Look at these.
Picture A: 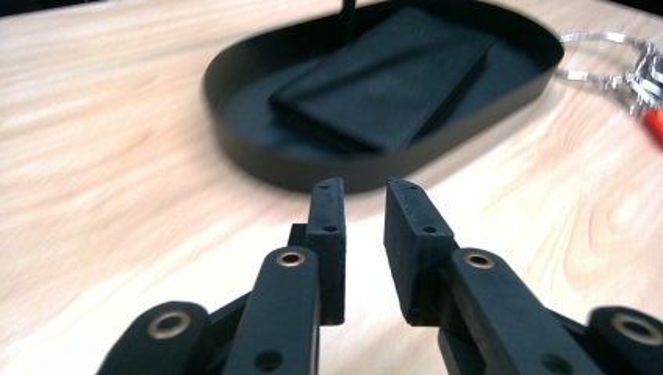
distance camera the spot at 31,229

16.6 centimeters or so.

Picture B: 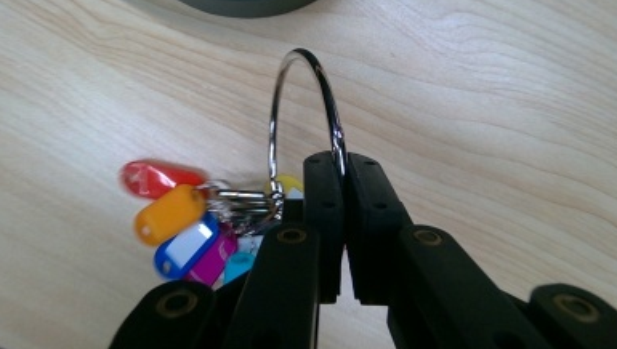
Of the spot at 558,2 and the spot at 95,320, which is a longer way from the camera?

Looks like the spot at 95,320.

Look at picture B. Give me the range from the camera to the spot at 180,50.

About 18.2 centimeters.

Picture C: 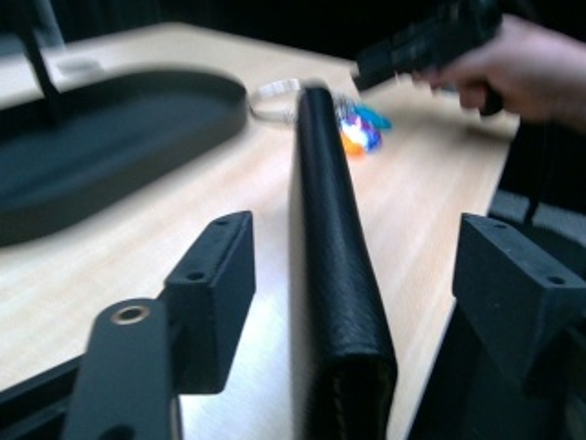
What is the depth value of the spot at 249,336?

21.0 centimeters or so.

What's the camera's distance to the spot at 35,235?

Close to 25.9 centimeters.

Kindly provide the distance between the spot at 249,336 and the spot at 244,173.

I'd say 16.3 centimeters.

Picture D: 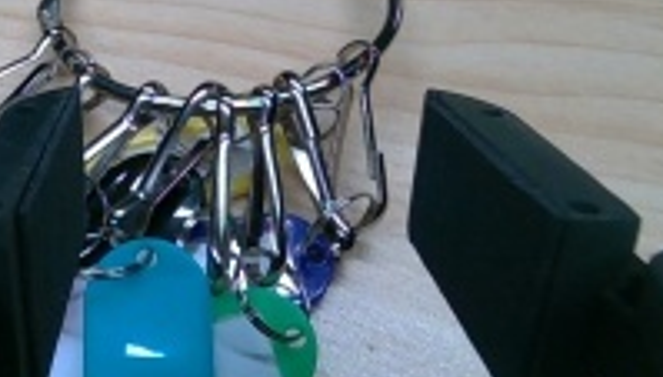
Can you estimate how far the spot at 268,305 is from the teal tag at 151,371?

Best guess: 2.4 centimeters.

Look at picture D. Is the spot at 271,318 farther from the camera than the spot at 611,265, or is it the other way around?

The spot at 271,318 is the farther one.

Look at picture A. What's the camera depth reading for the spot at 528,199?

19.8 centimeters.

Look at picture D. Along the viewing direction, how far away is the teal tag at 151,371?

11.7 centimeters or so.

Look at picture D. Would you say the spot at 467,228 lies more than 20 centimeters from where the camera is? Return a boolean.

False

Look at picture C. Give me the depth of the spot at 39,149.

The camera is 35.2 centimeters from the spot at 39,149.

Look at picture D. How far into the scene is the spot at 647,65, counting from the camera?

Looks like 19.4 centimeters.

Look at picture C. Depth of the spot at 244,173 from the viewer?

That's 33.7 centimeters.

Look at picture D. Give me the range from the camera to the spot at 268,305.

Roughly 13.1 centimeters.

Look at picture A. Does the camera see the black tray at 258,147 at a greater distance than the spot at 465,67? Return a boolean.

False

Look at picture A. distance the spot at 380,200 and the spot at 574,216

My estimate is 11.1 centimeters.

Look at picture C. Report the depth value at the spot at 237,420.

17.5 centimeters from the camera.

